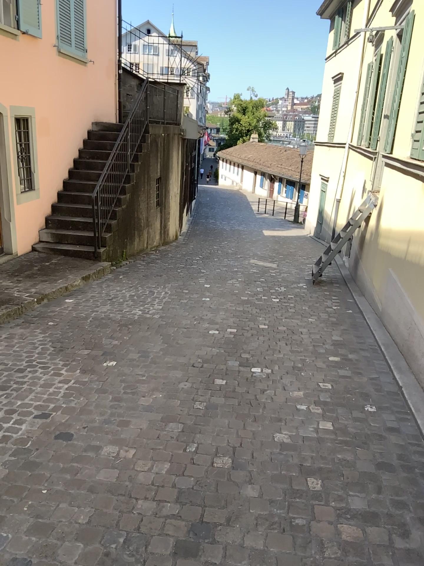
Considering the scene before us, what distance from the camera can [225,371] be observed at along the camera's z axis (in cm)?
364

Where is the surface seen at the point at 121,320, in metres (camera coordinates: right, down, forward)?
(-0.94, 0.40, 4.86)

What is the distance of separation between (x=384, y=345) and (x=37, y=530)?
11.1ft

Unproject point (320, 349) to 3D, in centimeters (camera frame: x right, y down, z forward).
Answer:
(96, 61, 422)

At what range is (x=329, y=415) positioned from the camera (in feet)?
9.81

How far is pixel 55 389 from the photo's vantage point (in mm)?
3221

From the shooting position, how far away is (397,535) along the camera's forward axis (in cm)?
196

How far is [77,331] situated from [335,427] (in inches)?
103

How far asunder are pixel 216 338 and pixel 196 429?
5.56 feet

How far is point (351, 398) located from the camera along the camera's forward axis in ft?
10.7

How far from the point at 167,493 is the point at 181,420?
2.28ft

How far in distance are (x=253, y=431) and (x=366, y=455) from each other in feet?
2.07

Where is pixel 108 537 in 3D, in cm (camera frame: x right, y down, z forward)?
(-42, 103, 189)

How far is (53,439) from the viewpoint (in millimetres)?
2594

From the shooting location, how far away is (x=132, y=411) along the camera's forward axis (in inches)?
116

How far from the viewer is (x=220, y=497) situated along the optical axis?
2160 mm

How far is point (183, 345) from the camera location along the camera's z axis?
13.8 feet

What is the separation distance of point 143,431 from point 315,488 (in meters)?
1.02
